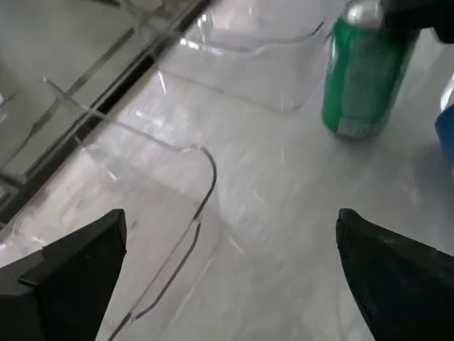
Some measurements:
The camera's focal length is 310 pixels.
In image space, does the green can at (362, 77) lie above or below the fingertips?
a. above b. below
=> a
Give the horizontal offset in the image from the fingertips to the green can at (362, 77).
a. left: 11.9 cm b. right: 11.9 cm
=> b
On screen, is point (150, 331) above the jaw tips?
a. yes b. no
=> b
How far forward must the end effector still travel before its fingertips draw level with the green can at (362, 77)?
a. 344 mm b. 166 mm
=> b
